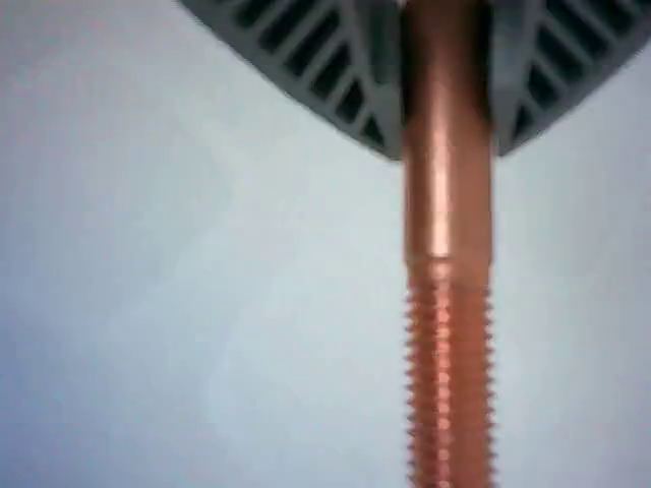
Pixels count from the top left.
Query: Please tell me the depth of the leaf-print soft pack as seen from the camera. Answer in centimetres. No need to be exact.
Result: I don't see any leaf-print soft pack in this image.
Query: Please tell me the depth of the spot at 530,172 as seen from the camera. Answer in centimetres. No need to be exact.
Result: 19 centimetres
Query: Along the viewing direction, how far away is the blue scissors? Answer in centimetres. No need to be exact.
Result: I don't see the blue scissors anywhere in the frame.
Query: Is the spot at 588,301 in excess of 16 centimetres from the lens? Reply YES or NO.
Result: YES
